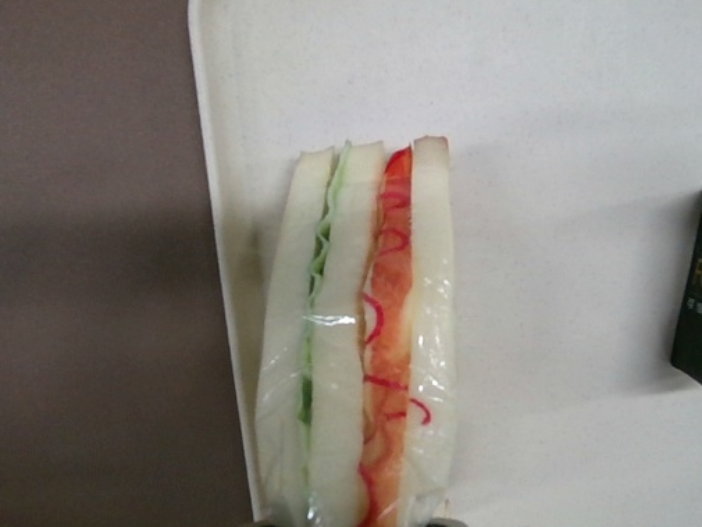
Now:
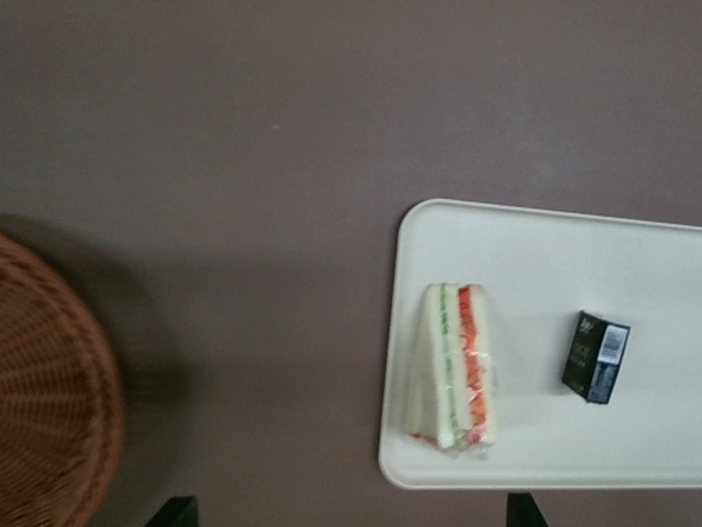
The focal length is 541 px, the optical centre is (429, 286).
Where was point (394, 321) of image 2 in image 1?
[226, 268]
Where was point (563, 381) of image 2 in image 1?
[676, 366]
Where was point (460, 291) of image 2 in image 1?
[388, 161]
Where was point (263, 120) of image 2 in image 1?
out of view
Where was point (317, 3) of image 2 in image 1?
out of view
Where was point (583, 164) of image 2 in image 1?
out of view
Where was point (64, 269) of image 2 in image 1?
out of view
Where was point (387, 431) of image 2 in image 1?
hidden
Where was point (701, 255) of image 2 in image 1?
out of view
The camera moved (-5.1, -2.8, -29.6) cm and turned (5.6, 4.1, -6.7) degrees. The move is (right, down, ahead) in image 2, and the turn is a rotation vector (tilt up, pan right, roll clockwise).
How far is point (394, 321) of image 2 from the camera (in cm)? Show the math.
Match in image 1: (226, 268)
Lens distortion: small
Without the rotation = (226, 268) rotated by (-5.6, -4.1, 6.7) degrees = (181, 294)
Disparity in x = 181 - 394 = -213 px
Pixels from centre = 181 - 429 = -248 px
Depth = (focal length × move right - pixels from centre × move ahead) / disparity = (541 × (-5.1) - (-248) × (-29.6)) / (-213) = (-2759.1 - 7340.8) / (-213) = -10099.9 / (-213) = 47.4 cm
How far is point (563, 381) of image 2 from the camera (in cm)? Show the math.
Match in image 1: (676, 366)
Lens distortion: small
Without the rotation = (676, 366) rotated by (-5.6, -4.1, 6.7) degrees = (622, 444)
Disparity in y = 444 - 381 = 63 px
Pixels from centre = 444 - 286 = 158 px
Depth = (focal length × move down - pixels from centre × move ahead) / disparity = (541 × (-2.8) - 158 × (-29.6)) / 63 = (-1514.8 - (-4676.8)) / 63 = 3162 / 63 = 50.2 cm
